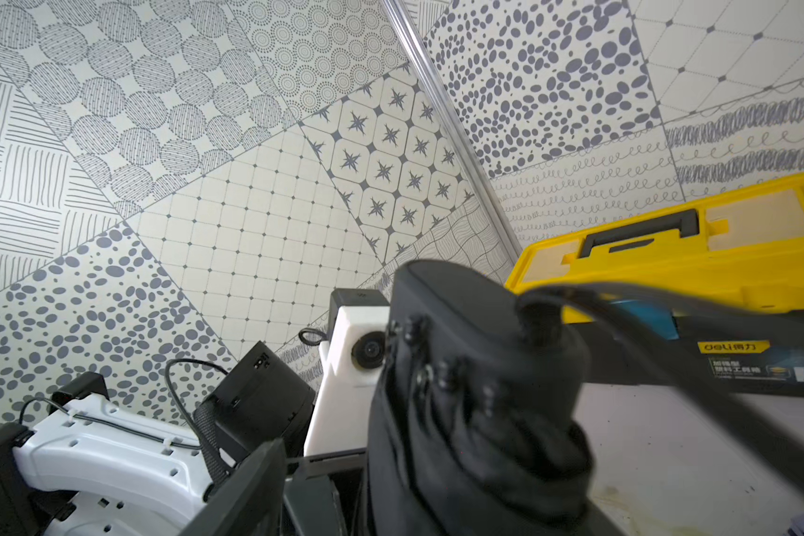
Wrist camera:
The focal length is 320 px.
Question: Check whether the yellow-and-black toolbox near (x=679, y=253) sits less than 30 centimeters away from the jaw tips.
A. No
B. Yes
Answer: A

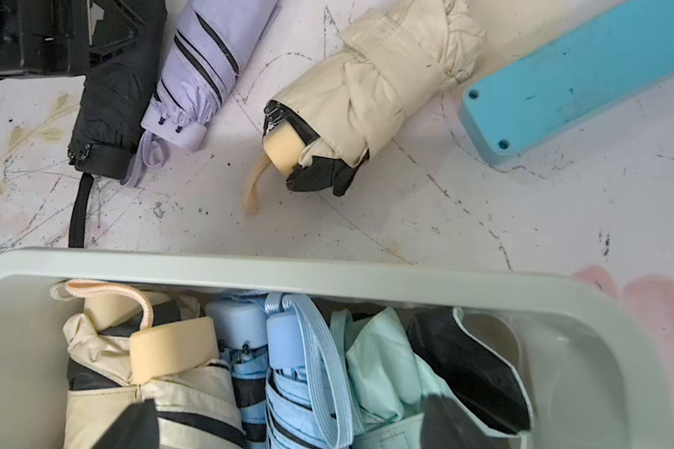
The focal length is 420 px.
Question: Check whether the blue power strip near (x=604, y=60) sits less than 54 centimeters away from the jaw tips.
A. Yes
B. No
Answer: A

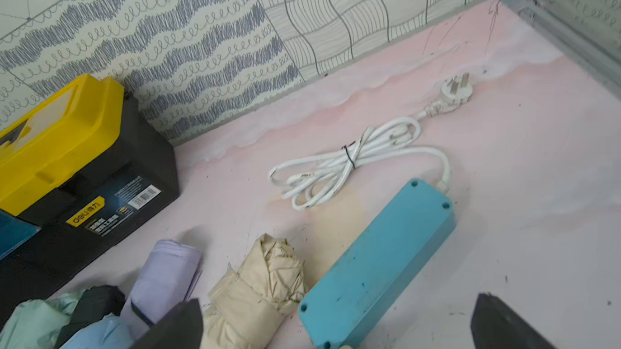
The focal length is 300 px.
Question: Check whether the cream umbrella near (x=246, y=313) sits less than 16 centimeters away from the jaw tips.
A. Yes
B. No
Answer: B

